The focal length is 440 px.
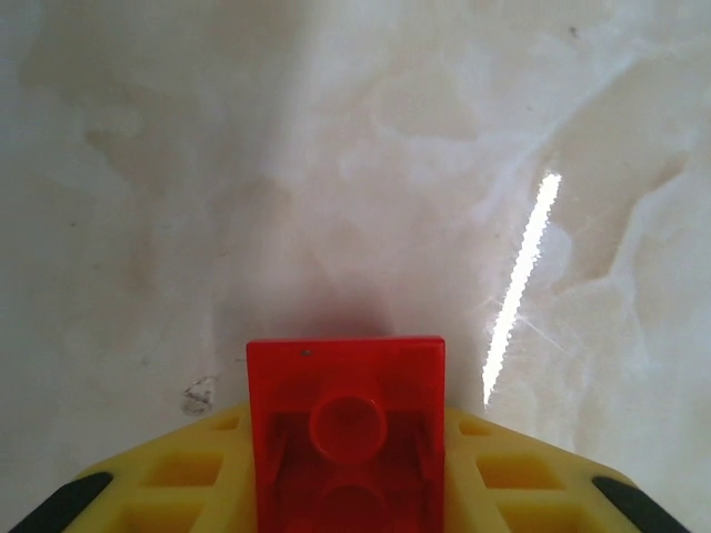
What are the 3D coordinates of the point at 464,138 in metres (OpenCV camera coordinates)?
(0.024, -0.027, 0.090)

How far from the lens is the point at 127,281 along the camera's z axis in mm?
94

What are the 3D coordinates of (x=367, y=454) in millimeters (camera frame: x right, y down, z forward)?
(3, 29, 69)

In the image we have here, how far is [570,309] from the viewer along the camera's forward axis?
0.094 meters

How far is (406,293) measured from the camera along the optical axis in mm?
94

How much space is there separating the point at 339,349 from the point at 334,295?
2.6 centimetres

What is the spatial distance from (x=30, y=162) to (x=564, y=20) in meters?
0.115

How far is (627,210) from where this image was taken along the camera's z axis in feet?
0.301

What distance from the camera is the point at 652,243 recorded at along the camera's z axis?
9.2 cm

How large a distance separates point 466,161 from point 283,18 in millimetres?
47

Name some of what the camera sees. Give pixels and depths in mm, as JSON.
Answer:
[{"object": "red lego", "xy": [346, 428], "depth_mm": 70}]

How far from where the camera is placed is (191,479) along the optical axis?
0.070 m

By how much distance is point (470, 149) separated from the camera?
3.56 inches

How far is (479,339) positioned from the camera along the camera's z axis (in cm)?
9.5
